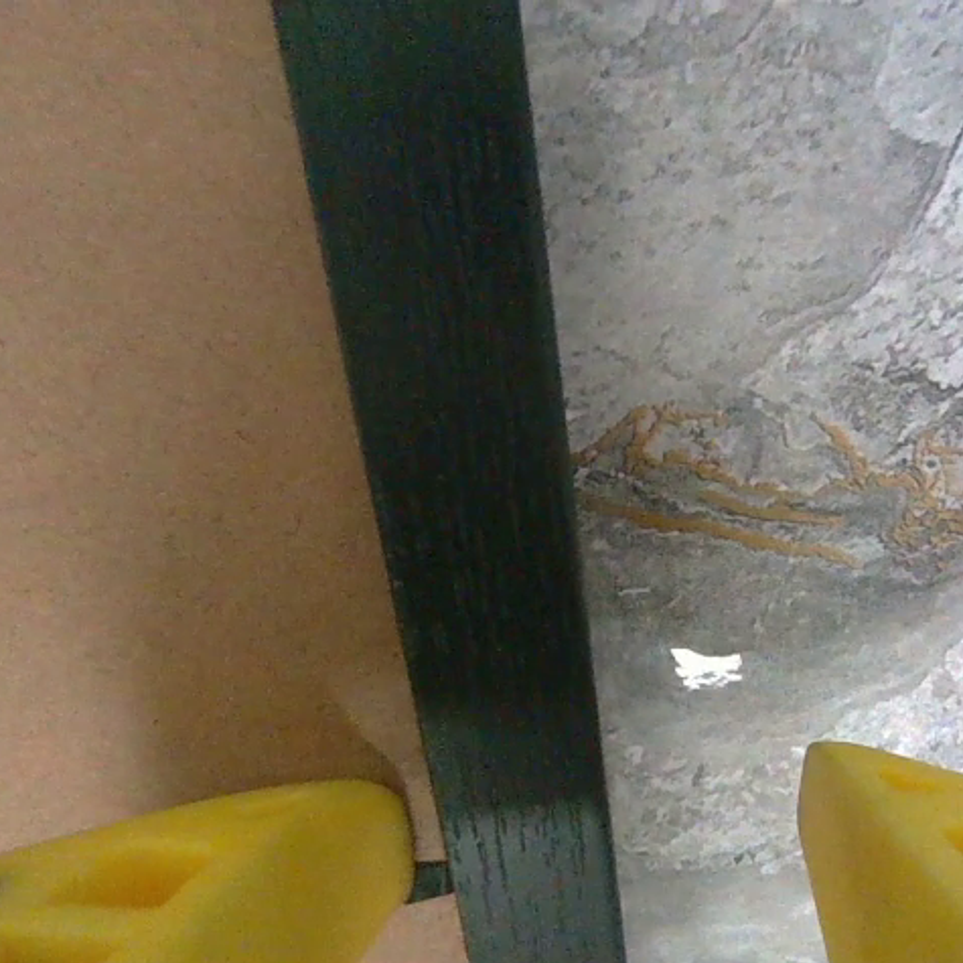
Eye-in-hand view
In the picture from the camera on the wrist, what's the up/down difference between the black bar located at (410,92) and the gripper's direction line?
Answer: 7.4 centimeters up
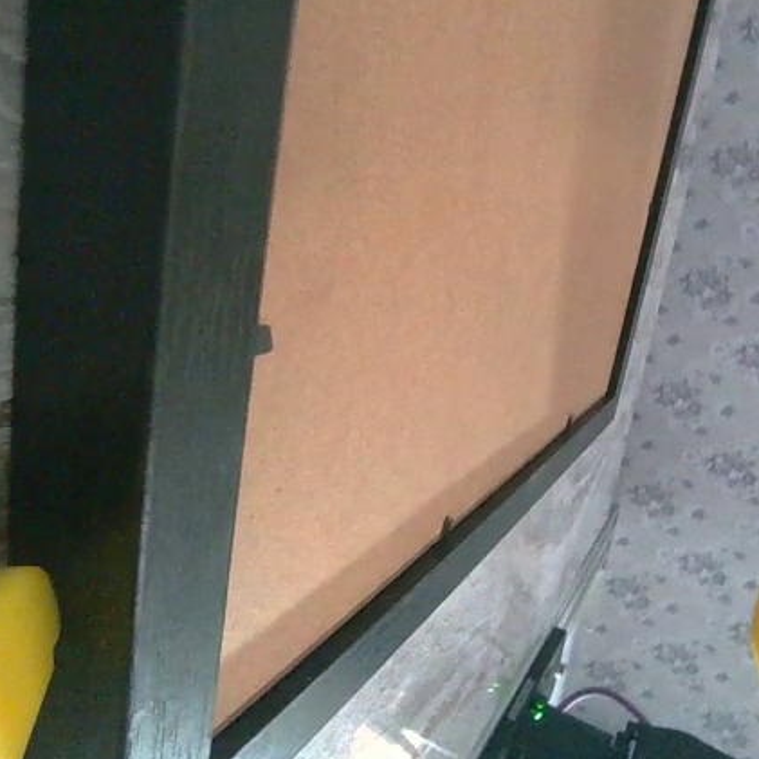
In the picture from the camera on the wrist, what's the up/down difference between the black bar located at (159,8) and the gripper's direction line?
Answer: 7.1 centimeters up
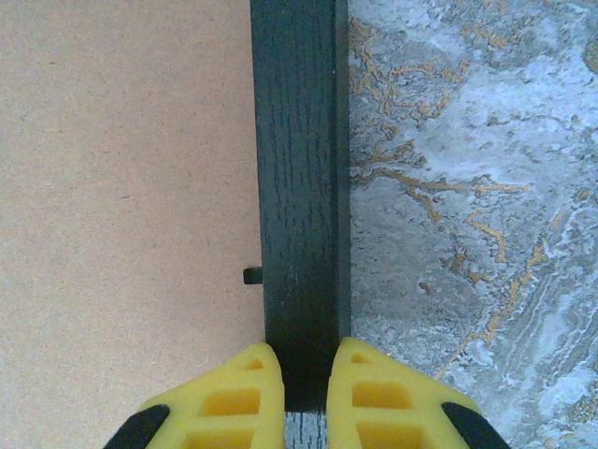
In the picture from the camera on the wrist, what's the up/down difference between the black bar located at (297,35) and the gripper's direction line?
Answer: 7.6 centimeters up
